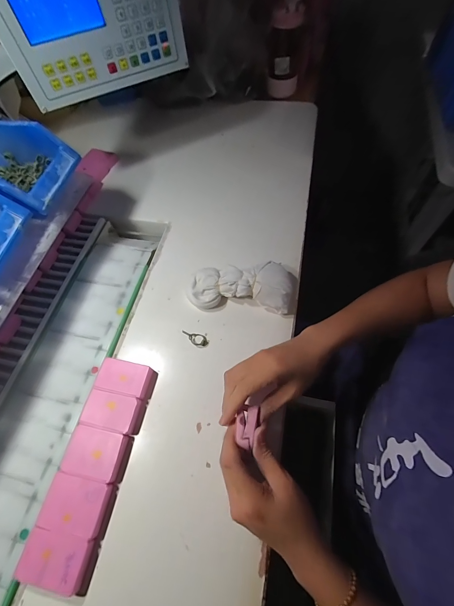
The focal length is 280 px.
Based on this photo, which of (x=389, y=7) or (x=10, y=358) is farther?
(x=389, y=7)

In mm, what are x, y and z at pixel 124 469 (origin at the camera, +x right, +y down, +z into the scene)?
(-127, 207, 344)

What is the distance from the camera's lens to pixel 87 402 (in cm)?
36.9

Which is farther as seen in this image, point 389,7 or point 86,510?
point 389,7

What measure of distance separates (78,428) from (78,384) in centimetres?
6.2

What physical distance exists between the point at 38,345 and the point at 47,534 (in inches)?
9.46

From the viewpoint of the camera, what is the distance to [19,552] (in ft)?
1.00

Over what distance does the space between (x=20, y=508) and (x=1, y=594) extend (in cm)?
7.4

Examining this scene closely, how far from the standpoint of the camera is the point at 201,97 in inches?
25.89

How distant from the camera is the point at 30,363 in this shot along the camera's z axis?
16.13 inches

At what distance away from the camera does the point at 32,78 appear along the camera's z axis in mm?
396

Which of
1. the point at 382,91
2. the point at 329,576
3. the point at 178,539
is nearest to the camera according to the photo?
the point at 329,576

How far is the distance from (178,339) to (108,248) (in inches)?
9.07

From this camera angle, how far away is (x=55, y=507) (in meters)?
0.32

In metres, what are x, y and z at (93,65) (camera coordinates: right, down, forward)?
(-0.199, -0.353, 0.412)

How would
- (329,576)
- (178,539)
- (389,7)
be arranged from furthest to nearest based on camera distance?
(389,7) → (178,539) → (329,576)

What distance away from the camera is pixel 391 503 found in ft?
0.84

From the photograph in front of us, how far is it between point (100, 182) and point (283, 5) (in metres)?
0.48

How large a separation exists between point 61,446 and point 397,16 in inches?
41.67

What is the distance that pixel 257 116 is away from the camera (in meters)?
0.65

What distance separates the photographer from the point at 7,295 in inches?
14.01

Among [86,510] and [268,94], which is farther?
[268,94]

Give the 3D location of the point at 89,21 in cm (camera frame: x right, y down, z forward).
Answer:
(-18.9, -38.6, 37.9)
